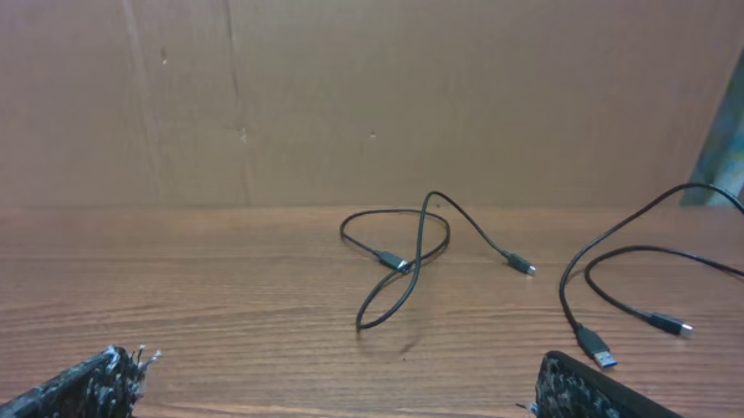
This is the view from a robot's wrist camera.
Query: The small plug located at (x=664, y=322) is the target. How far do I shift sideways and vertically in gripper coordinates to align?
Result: right 0.296 metres and down 0.166 metres
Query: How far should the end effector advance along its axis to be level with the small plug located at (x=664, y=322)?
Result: 0.227 metres
